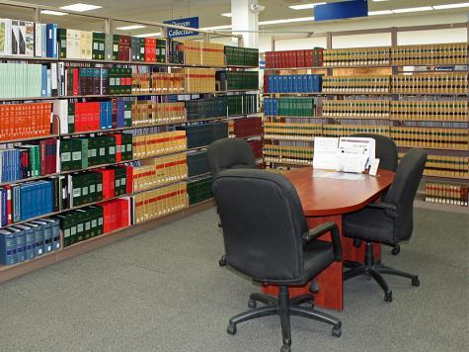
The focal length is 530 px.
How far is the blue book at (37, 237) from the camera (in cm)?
458.6
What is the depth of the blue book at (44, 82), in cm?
458.2
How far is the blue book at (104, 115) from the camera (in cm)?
522.7
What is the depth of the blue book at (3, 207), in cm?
430.9
